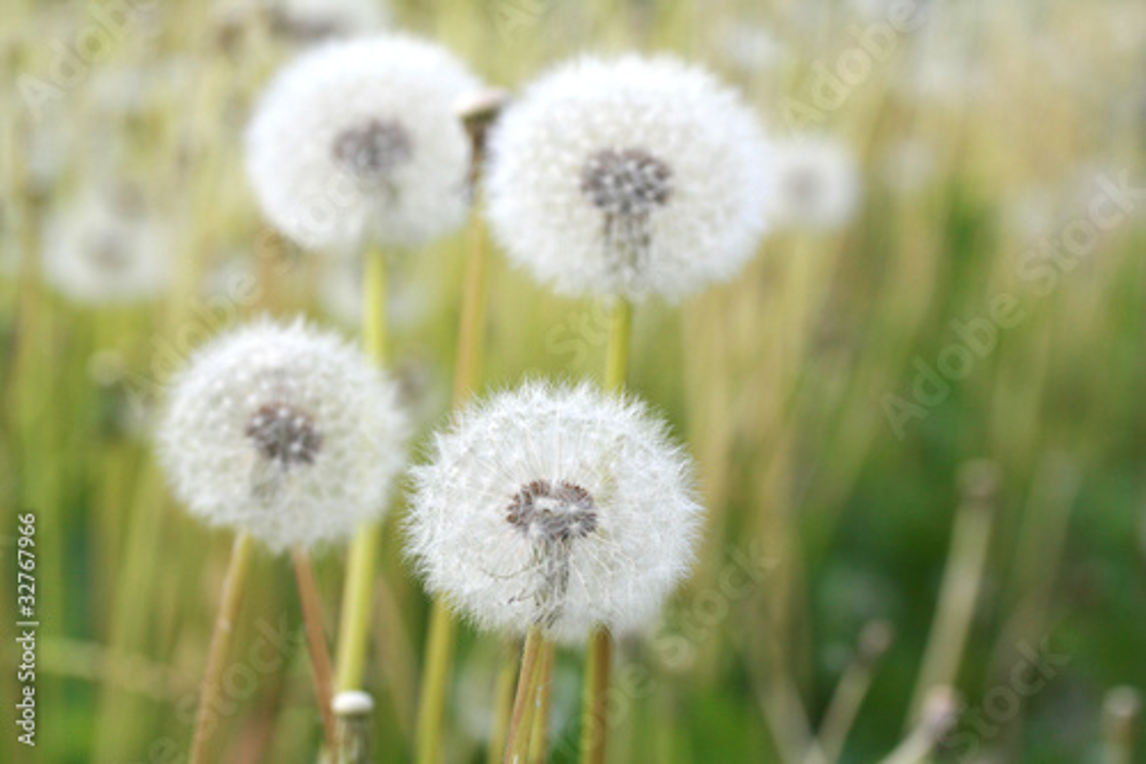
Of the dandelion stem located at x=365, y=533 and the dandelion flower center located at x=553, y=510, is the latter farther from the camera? no
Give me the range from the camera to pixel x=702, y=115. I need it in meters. approx. 0.373 m
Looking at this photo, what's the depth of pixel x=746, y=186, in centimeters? approx. 38.0 cm
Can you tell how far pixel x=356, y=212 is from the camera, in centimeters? approx. 40.9 cm
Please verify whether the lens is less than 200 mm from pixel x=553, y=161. no
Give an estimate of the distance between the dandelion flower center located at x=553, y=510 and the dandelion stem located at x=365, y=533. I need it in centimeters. approx. 10.5 cm
